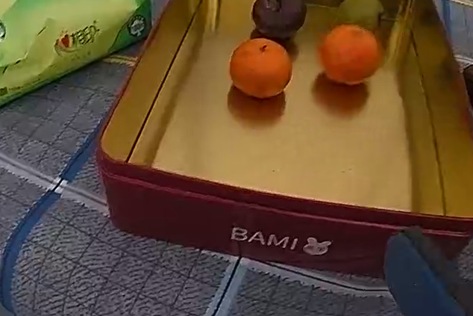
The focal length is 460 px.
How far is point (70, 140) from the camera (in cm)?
26.1
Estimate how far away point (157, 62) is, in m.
0.268
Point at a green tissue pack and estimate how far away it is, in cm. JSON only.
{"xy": [48, 13], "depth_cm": 27.6}
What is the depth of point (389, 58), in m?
0.320
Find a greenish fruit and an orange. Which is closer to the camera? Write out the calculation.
Greenish fruit: at (363, 9), depth ≈ 31.1 cm
Orange: at (260, 66), depth ≈ 26.8 cm
Comparison: 26.8 < 31.1
Answer: orange
